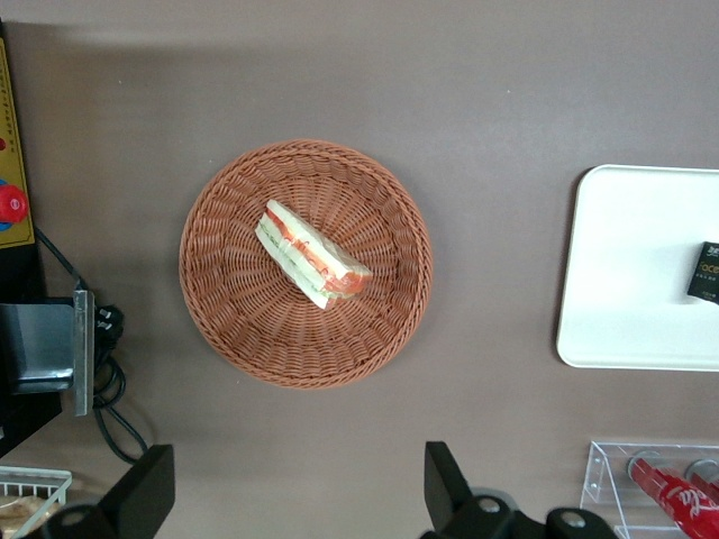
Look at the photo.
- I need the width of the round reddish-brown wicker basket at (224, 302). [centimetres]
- 29.6 cm
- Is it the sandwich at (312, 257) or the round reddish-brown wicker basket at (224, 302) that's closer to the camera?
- the sandwich
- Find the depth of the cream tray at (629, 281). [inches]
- 22.6 in
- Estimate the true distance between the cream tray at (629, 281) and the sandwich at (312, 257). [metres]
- 0.423 m
